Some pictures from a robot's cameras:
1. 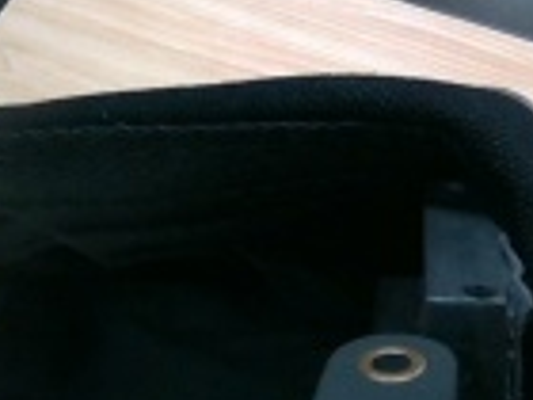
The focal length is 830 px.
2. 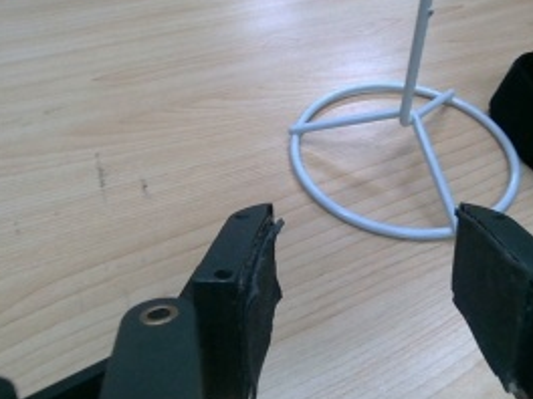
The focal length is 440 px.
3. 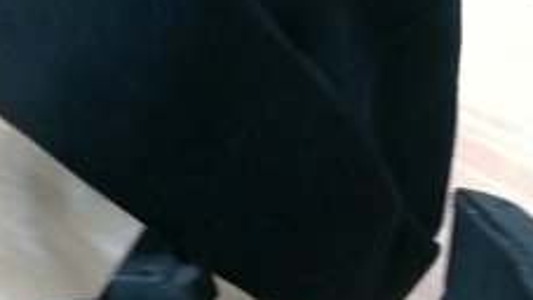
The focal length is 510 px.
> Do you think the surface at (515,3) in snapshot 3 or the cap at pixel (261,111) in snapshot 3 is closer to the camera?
cap at pixel (261,111) in snapshot 3
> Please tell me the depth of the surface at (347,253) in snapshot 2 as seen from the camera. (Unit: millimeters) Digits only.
214
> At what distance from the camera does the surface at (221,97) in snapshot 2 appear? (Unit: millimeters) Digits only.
305
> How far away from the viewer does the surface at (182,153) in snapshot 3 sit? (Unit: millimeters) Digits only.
77
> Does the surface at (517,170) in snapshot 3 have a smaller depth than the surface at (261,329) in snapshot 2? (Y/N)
N
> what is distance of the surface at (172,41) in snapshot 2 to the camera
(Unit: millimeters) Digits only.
359
